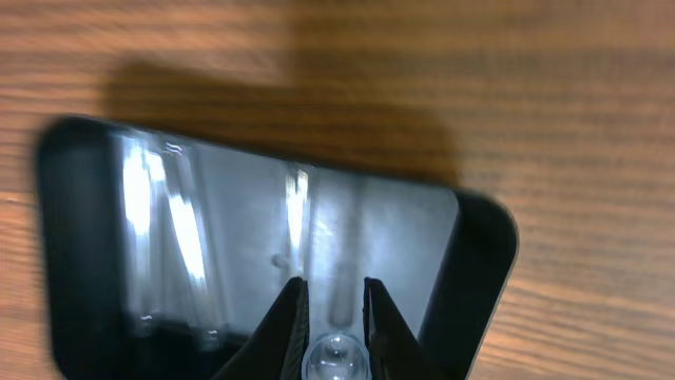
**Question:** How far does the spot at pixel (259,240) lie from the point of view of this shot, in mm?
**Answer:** Roughly 178 mm from the viewpoint.

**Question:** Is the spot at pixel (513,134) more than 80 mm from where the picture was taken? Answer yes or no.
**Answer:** Yes

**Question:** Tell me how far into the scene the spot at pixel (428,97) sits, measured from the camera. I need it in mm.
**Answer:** I'd estimate 155 mm.

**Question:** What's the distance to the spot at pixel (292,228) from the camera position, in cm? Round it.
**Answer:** Maybe 18 cm.

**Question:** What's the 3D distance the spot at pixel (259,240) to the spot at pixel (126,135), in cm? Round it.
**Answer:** About 8 cm.

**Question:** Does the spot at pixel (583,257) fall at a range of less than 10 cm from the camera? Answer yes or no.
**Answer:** No

